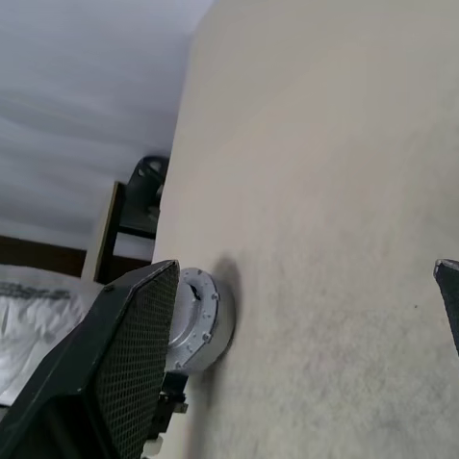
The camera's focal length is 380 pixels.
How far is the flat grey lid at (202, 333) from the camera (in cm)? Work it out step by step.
True size ≈ 8.3 cm
Edge pixels: (196, 373), (211, 275)
Size in pixels = sqrt((211 - 196)^2 + (373 - 275)^2) = 99 px
Depth = focal length * true size / size in pixels = 380 * 8.3 / 99 = 31.9 cm
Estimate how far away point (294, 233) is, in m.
0.278
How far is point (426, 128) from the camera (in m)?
0.194
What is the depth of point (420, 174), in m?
0.190
